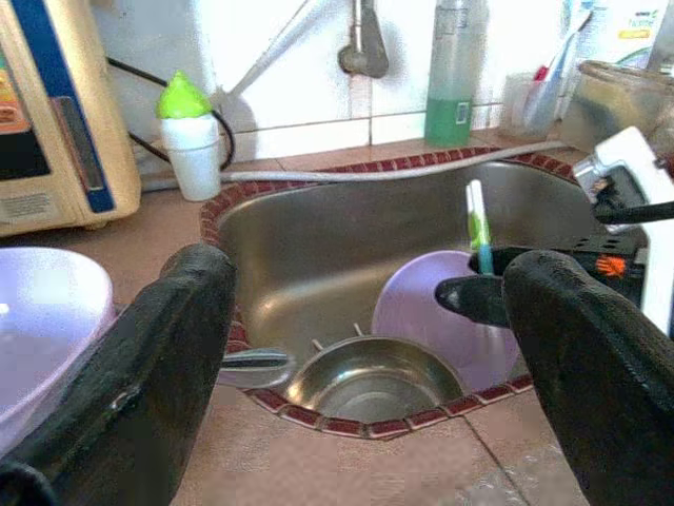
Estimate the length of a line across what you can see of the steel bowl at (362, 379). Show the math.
Actual size: about 14.7 cm
Opposite edges: (293, 379), (458, 379)
Size in the image = 458 - 293 = 165 px
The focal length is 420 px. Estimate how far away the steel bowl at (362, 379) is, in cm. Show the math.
Distance = focal length * actual size / size in the image = 420 * 14.7 / 165 = 37.4 cm
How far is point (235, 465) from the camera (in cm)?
18.9
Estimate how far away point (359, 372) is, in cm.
39.3
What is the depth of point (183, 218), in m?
0.40
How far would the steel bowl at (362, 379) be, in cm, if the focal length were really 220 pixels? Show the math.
Distance = focal length * actual size / size in the image = 220 * 14.7 / 165 = 19.6 cm
